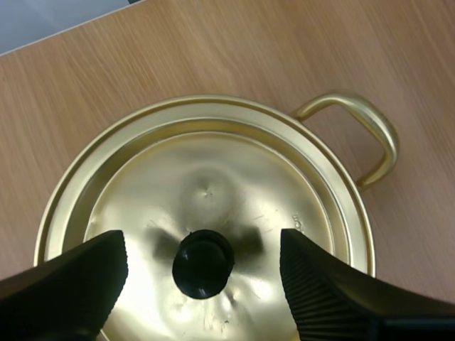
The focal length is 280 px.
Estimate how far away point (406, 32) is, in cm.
23.1
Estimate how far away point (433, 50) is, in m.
0.230
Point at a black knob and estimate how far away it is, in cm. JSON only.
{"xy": [202, 264], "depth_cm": 10.8}
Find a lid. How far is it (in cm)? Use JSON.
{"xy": [226, 166], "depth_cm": 14.9}
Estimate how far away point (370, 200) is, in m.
0.217
